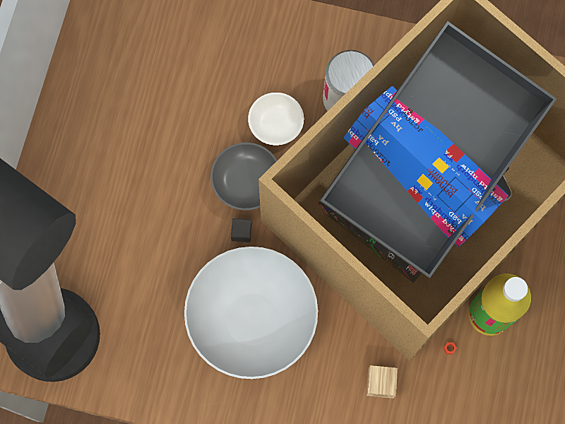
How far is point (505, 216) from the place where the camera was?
1.711 metres

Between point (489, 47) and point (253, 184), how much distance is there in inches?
15.73

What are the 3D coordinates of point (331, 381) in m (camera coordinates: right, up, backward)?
(0.071, -0.245, -1.650)

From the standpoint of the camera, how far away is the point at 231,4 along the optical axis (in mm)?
1802

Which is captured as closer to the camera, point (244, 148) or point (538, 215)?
point (538, 215)

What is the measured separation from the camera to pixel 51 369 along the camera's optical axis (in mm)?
1535

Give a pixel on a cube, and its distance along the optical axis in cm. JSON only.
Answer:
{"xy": [241, 230], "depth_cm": 167.9}

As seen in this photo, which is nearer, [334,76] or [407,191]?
[407,191]

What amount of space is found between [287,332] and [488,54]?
1.604 feet

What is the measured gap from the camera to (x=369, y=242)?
1611 mm

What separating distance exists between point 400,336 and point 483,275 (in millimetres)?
169

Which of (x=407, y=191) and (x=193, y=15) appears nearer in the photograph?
(x=407, y=191)

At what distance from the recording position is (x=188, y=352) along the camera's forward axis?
65.38 inches

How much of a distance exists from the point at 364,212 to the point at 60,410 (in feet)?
3.433

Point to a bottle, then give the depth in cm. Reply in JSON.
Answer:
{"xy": [499, 304], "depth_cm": 152.2}

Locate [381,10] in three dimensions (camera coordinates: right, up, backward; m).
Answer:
(0.219, 0.449, -2.551)

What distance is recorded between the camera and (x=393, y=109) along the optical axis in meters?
1.520

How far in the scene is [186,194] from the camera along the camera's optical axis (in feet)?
5.650

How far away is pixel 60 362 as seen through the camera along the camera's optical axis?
1554mm
